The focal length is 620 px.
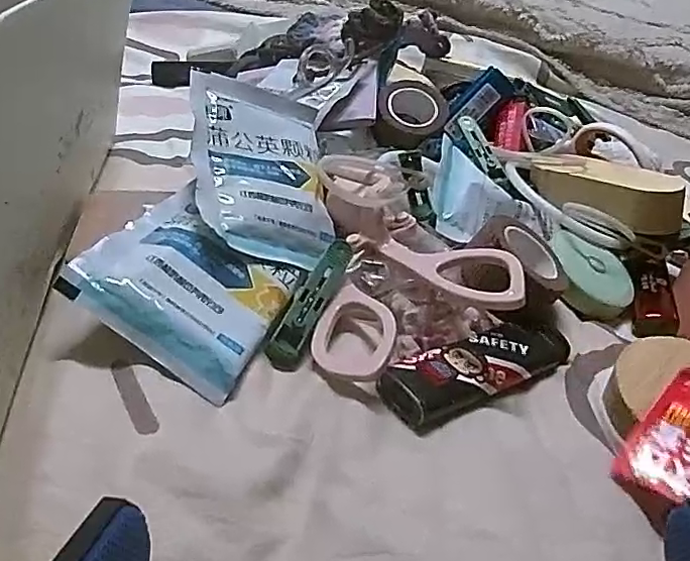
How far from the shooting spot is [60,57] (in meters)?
0.178

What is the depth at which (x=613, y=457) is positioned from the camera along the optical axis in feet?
0.605

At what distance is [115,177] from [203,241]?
0.117m

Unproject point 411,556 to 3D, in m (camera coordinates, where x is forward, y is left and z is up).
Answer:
(0.147, -0.016, -0.070)

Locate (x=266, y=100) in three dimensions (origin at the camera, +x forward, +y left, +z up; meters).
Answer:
(0.281, 0.037, 0.084)

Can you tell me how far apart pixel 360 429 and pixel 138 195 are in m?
0.152

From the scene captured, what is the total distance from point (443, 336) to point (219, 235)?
8.8cm

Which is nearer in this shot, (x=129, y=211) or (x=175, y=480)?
(x=175, y=480)

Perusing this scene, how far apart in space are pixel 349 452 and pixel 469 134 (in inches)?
8.21

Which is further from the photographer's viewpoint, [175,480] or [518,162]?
[518,162]

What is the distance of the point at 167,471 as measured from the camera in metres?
0.158

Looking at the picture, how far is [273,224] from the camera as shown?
0.237m

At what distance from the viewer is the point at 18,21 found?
0.426 ft

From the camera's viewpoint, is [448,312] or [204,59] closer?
[448,312]

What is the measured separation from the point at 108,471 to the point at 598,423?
0.526 ft

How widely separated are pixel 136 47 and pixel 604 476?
0.477 meters

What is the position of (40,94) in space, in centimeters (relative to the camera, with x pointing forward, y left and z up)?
(16.5, 9.2, 5.7)

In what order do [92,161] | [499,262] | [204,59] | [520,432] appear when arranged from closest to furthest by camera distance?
[520,432] → [499,262] → [92,161] → [204,59]

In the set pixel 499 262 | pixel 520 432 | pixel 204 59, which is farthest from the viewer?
pixel 204 59

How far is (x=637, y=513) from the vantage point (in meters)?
0.165

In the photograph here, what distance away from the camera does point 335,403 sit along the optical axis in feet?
0.634

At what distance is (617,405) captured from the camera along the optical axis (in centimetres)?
19.7

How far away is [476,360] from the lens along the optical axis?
0.208 meters
